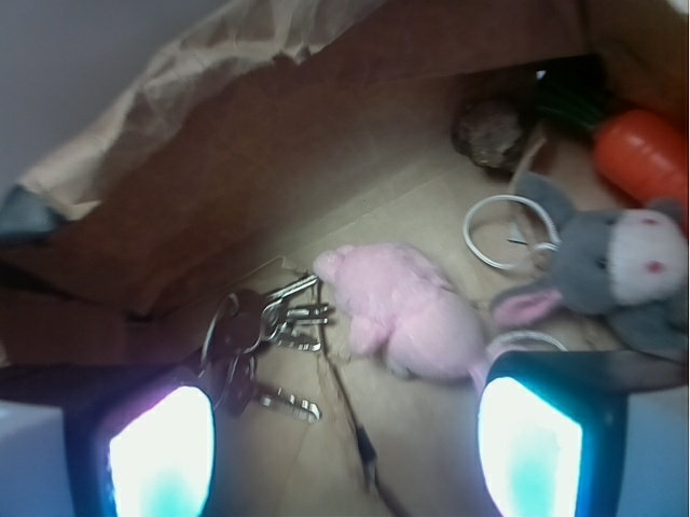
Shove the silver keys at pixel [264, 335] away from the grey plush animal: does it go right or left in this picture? left
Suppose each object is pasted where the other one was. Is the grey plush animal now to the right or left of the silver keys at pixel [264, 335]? left
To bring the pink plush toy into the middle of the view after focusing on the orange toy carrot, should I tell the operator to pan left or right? left
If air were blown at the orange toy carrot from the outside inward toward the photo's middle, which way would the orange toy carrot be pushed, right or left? left
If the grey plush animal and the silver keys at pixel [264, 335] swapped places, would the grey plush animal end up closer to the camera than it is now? no
